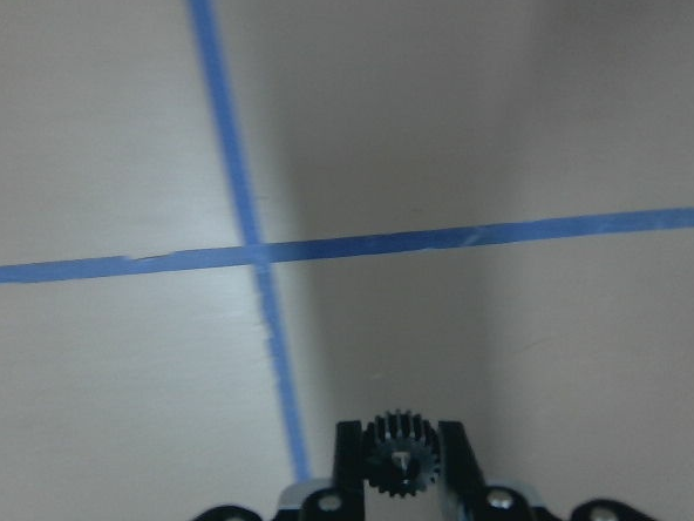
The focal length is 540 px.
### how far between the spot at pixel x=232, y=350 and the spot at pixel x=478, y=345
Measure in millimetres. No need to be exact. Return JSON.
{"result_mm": 127}

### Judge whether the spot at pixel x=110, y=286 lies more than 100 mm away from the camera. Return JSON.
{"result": true}

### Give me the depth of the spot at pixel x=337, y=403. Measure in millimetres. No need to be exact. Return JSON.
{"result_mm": 294}

